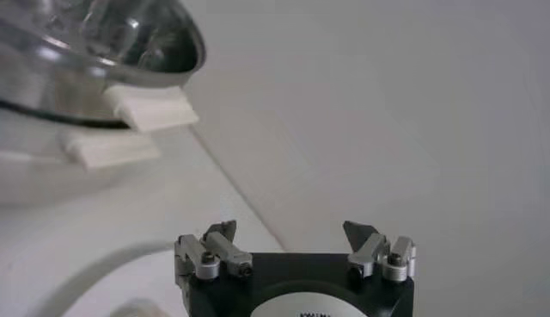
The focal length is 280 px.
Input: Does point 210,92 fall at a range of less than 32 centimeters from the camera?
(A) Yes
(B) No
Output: (B) No
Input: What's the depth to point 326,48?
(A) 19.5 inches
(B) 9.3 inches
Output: (A) 19.5 inches
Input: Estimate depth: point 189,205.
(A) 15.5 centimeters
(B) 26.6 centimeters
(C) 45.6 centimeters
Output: (C) 45.6 centimeters
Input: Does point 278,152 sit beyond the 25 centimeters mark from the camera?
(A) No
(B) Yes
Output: (B) Yes
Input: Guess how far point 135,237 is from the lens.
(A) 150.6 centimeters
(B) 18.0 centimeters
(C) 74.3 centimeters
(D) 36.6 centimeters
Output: (D) 36.6 centimeters
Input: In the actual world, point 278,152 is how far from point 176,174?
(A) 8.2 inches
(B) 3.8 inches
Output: (A) 8.2 inches
